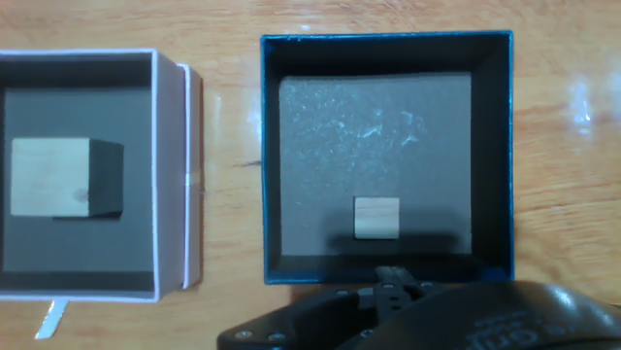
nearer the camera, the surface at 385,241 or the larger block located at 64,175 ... The larger block located at 64,175
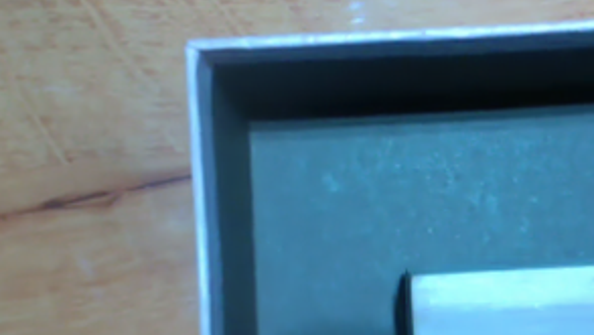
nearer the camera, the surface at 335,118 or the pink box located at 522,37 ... The pink box located at 522,37
